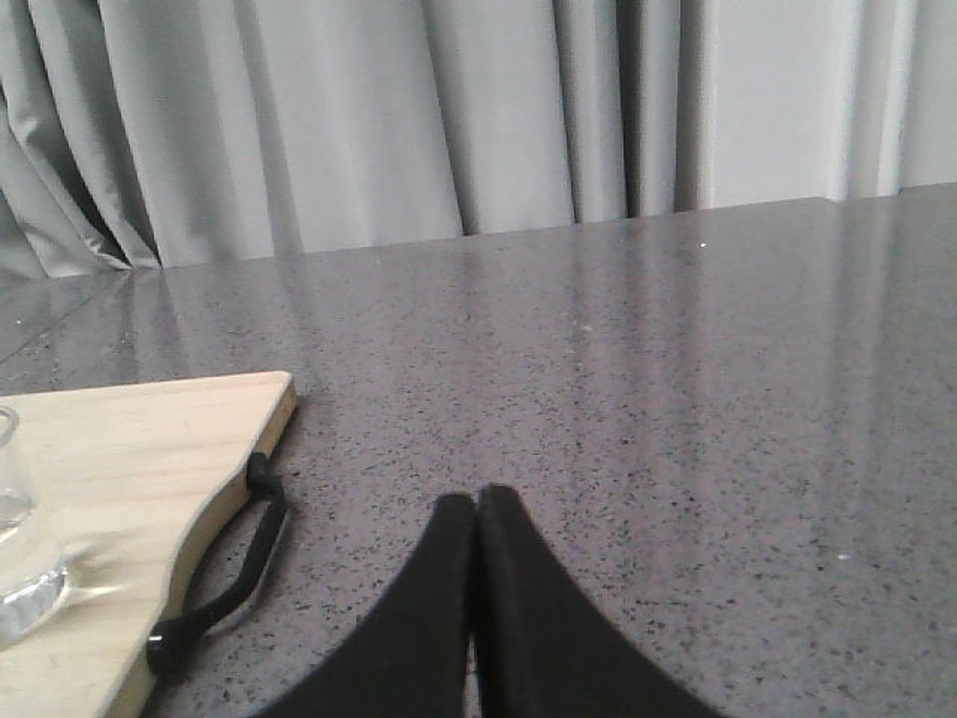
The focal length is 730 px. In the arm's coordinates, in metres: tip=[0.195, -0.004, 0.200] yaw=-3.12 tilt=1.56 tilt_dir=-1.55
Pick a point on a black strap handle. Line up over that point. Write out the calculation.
Black strap handle: pixel (174, 636)
Where the gripper would land: below the picture
Offset right in the picture ≈ -0.099 m
Offset up in the picture ≈ 0.076 m
Picture right, in the arm's axes = (cos(yaw), sin(yaw)) = (cos(-3.12), sin(-3.12)) = (-1.000, -0.022)
Picture up, in the arm's axes = (-sin(yaw), cos(yaw)) = (0.022, -1.000)
Move = offset right * picture right + offset up * picture up = -0.099 * (-1.000, -0.022) + 0.076 * (0.022, -1.000) = (0.101, -0.074) m
Target = tip + move = (0.195, -0.004) + (0.101, -0.074) = (0.296, -0.078) m
Length of the move = sqrt(0.101^2 + (-0.074)^2) = 0.125 m
Already lined up (within 0.02 m)? 0.125 >= 0.02, so no
